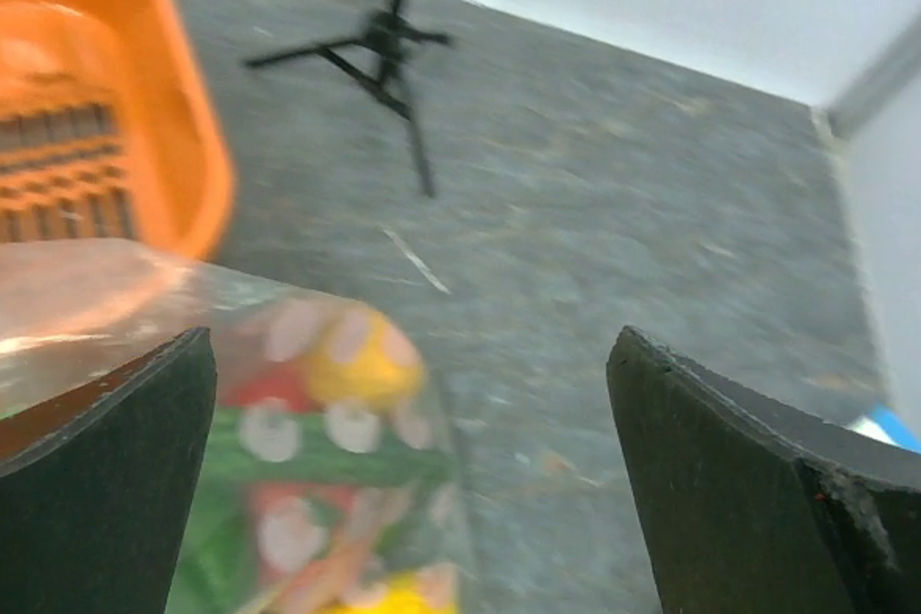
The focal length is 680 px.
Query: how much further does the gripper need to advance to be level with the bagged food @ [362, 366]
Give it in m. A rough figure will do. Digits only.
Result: 0.08
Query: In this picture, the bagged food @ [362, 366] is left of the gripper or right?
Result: left
